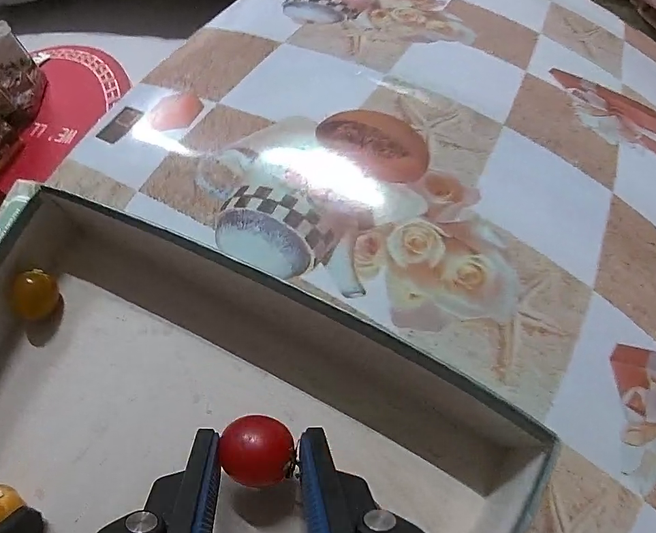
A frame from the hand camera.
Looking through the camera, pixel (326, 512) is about 7.8 centimeters away.
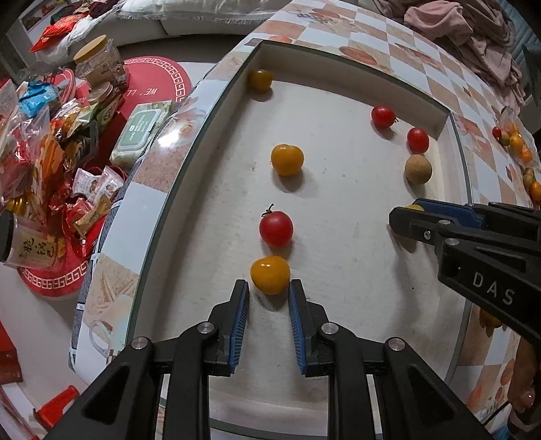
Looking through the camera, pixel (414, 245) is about 14.1 centimeters away.
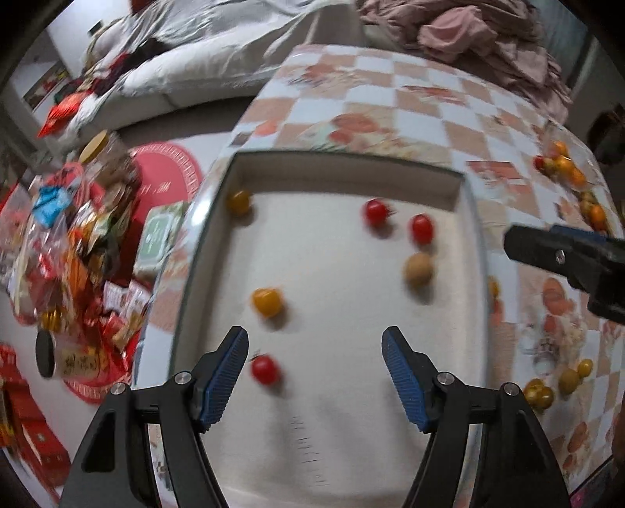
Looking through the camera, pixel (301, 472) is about 12.7 centimeters away.
